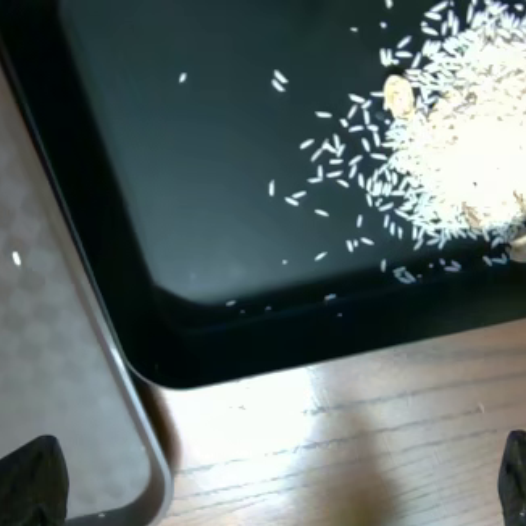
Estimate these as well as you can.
How much farther forward along the gripper's axis is the black tray at 165,150 than the fingertips (millimetres)? No need to be exact.
170
lateral delta fingertips to the black tray at 165,150
[millimetres] No need to be exact. Positive means left.
+50
